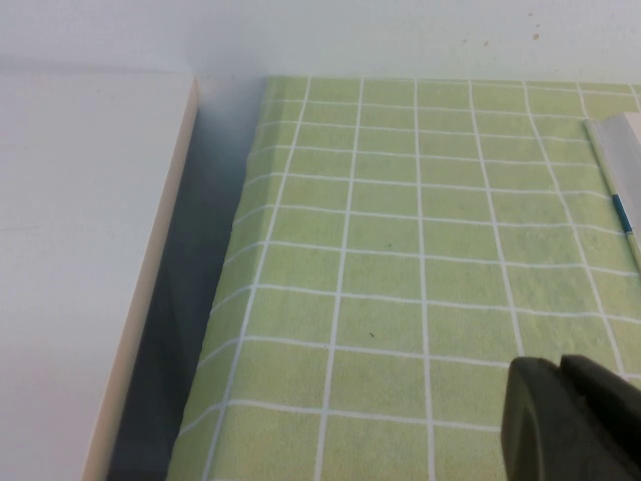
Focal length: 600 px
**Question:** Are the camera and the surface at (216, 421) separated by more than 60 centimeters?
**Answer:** no

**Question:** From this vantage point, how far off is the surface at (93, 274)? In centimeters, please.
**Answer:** The camera is 37.0 centimeters from the surface at (93, 274).

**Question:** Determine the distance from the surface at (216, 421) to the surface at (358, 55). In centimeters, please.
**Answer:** Estimated: 39.6 centimeters.

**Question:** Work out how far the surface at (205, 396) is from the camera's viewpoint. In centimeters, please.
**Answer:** It's roughly 30.4 centimeters from the lens.

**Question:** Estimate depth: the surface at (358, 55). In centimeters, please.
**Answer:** It's about 57.1 centimeters away.

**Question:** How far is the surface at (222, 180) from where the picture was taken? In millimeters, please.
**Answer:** 660 millimeters from the camera.

